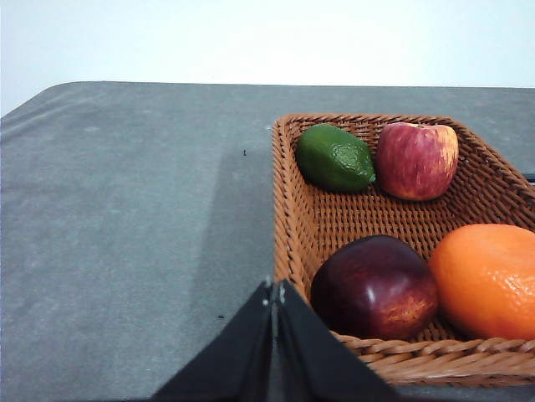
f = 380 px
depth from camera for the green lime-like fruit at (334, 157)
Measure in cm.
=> 34.7
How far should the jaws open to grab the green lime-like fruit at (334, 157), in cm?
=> 5.8
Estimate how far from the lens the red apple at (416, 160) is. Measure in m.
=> 0.326
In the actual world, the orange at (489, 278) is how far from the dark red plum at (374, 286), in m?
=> 0.064
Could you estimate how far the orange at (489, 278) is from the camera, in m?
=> 0.205
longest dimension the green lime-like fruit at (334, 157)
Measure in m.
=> 0.082
